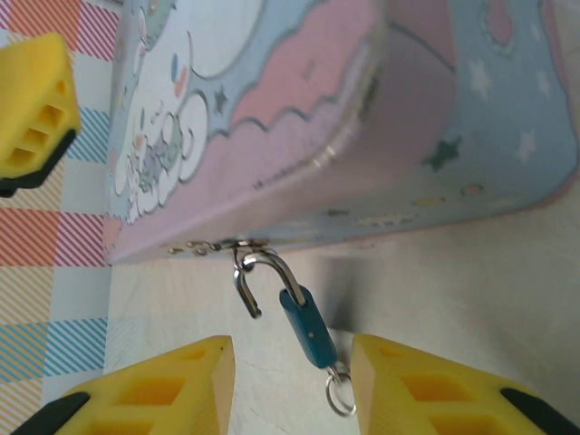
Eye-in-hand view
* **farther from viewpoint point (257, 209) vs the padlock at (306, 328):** The padlock at (306, 328).
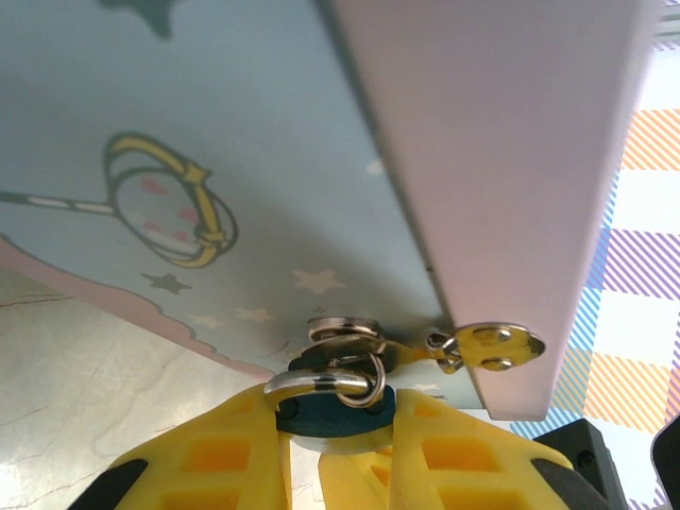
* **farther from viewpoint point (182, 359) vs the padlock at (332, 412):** Point (182, 359).
